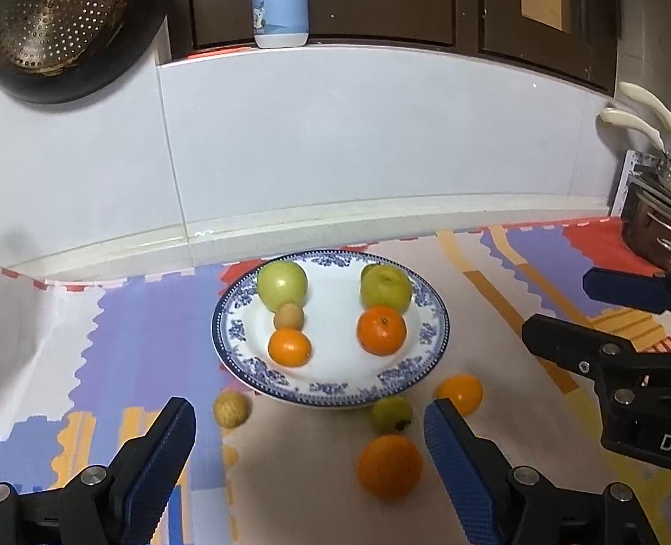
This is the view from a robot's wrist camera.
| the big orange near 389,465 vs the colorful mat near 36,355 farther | the colorful mat |
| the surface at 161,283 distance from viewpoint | 39 cm |
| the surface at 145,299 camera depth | 37 cm |
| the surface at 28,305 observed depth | 30 cm |
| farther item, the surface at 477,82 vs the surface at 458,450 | the surface at 477,82 |
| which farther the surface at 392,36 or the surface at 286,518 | the surface at 392,36 |
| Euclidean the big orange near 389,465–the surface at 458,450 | 12 cm |
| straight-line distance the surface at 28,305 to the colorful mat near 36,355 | 6 cm |
